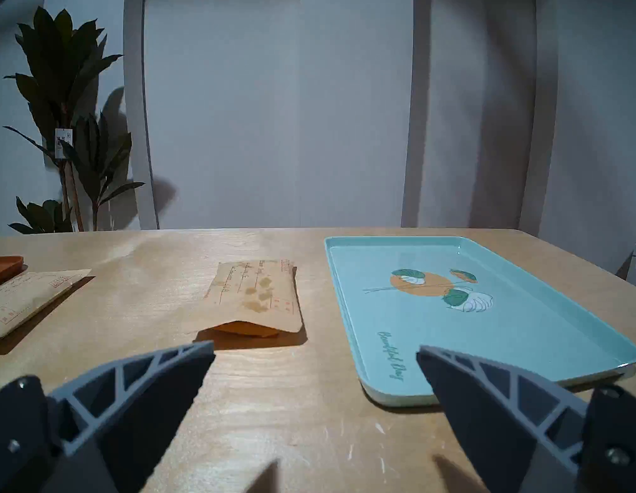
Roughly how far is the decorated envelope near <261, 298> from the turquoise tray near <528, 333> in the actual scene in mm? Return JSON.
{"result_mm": 236}
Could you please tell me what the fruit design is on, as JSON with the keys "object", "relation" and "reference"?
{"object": "fruit design", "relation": "on", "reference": "light blue tray"}
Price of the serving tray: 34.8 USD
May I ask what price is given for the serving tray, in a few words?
34.8 USD
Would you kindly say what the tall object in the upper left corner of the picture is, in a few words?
A leafy green plant
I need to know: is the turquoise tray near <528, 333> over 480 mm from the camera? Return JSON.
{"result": false}
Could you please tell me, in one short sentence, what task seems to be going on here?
A two-fingered gripper seems to be getting ready to handle items on a wooden table.
